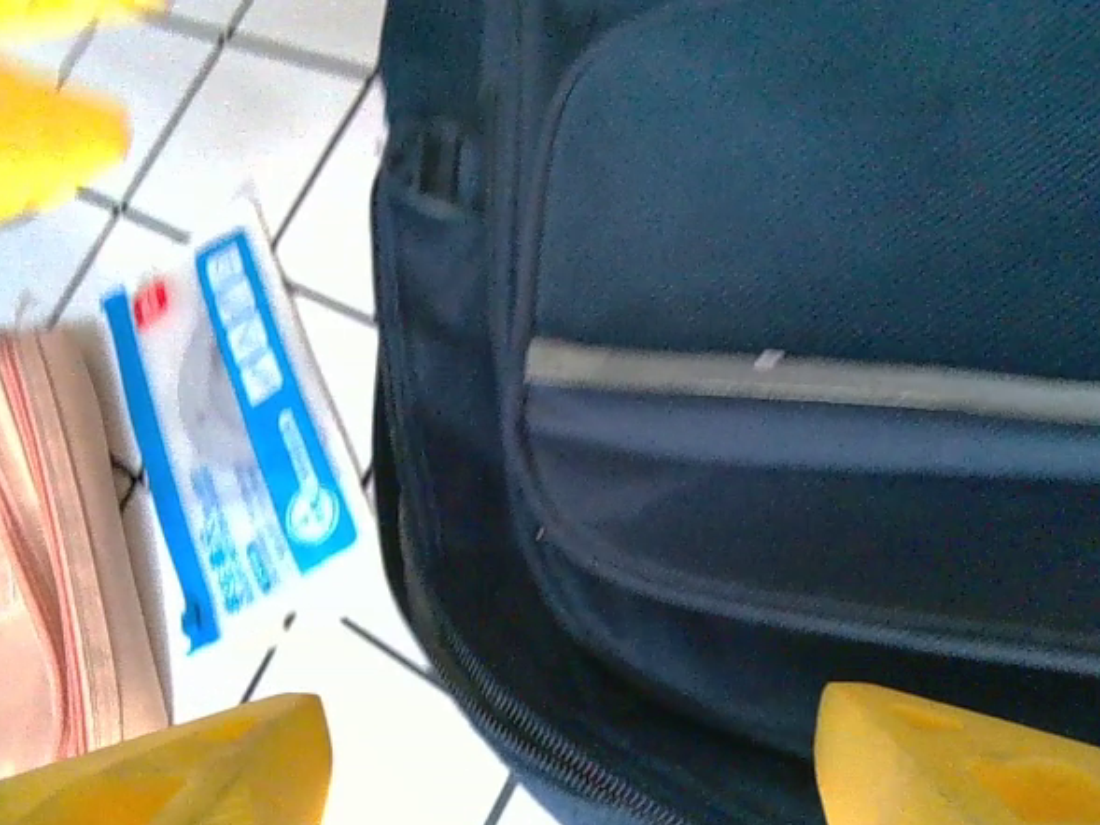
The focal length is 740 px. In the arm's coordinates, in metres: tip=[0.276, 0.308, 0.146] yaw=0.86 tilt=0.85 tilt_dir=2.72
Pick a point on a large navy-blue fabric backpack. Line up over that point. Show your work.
Large navy-blue fabric backpack: at (766, 288)
Where the gripper would land: (678, 720)
Gap right in the image ≈ 0.030 m
Gap up in the image ≈ 0.093 m
Image right, in the arm's axes = (cos(yaw), sin(yaw)) = (cos(0.86), sin(0.86)) = (0.652, 0.758)
Image up, in the arm's axes = (-sin(yaw), cos(yaw)) = (-0.758, 0.652)
Move = gap right · image right + gap up · image up = 0.030 · (0.652, 0.758) + 0.093 · (-0.758, 0.652) = (-0.051, 0.083) m
New position = tip + move = (0.276, 0.308) + (-0.051, 0.083) = (0.225, 0.391) m
Length of the move = √((-0.051)² + 0.083²) = 0.097 m
Lined up before the move (within 0.02 m)? 0.097 ≥ 0.02, so no
